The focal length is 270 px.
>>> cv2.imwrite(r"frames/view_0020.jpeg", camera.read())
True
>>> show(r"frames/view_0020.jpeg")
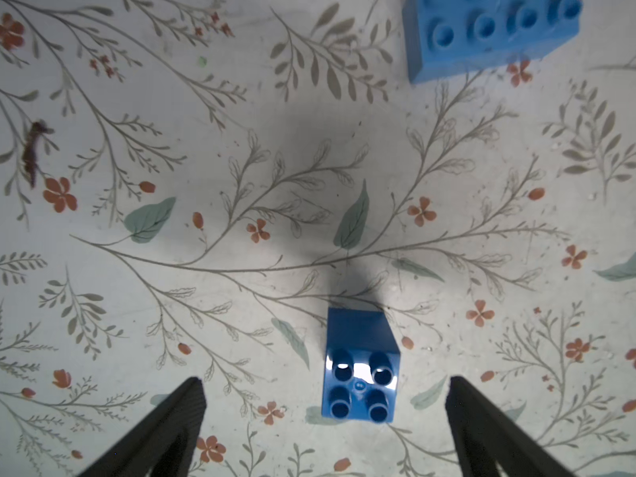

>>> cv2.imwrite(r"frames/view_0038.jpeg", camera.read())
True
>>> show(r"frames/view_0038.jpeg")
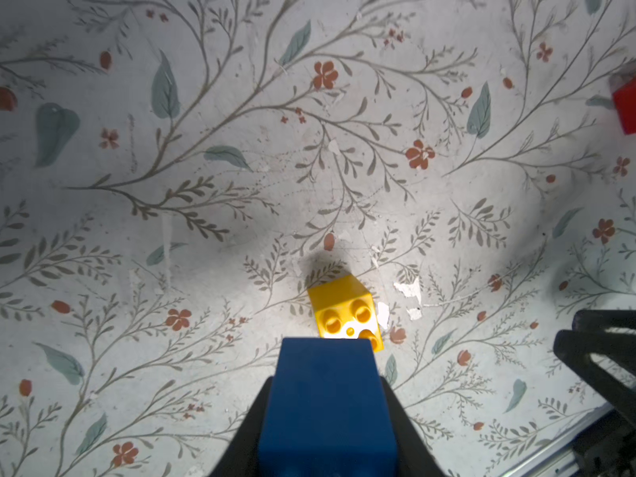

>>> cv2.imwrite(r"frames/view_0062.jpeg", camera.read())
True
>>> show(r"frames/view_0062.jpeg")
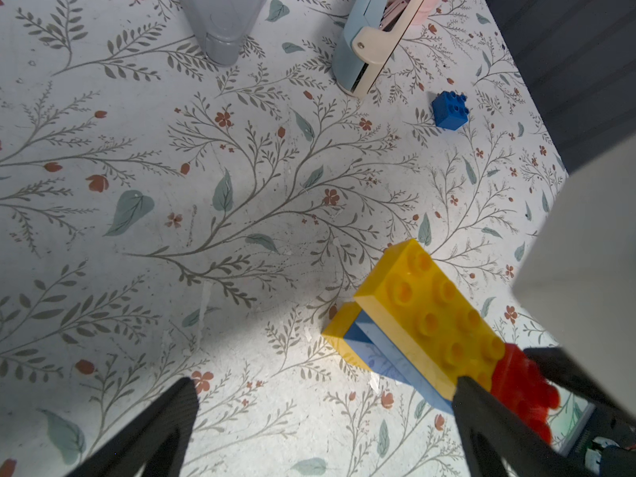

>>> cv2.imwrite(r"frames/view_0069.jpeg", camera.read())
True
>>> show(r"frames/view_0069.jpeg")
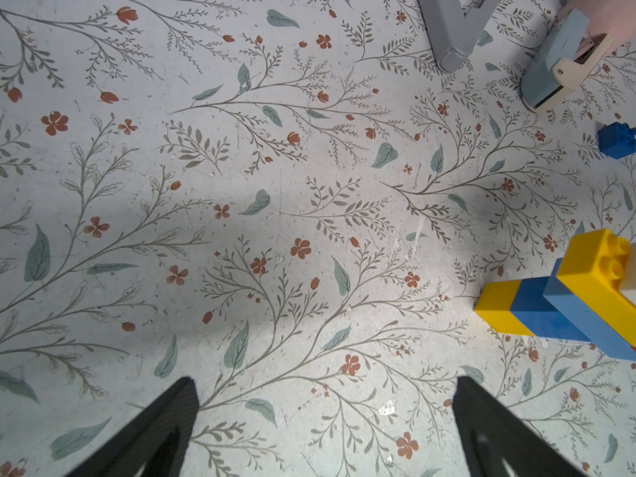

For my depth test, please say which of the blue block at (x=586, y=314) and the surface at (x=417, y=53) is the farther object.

The surface at (x=417, y=53)

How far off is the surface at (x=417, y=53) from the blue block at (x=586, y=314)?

28.1 cm

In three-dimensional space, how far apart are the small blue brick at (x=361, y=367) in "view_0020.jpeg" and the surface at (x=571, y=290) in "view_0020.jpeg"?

12.3 cm

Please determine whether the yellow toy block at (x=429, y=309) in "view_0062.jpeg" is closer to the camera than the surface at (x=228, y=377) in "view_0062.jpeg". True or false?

True

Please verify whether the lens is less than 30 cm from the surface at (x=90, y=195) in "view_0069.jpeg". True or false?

True

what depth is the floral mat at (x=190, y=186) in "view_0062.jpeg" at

19.8 cm

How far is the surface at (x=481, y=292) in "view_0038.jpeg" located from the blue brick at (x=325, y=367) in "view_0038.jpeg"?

16.3 cm

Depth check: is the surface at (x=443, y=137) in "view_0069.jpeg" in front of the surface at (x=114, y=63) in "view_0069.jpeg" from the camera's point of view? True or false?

False

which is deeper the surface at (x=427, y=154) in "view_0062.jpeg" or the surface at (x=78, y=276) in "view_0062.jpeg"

The surface at (x=427, y=154) in "view_0062.jpeg"

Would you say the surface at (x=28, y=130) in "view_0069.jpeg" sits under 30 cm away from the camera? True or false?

True

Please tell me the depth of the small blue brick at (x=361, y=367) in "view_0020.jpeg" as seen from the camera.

11.3 cm

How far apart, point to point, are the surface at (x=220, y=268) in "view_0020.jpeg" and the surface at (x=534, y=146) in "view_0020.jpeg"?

17.4 cm

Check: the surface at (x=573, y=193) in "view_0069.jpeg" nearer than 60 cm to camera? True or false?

True

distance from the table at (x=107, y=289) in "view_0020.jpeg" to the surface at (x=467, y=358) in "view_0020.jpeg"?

20.8 cm

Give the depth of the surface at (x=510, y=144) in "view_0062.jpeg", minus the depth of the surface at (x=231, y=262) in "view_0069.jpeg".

15.9 cm

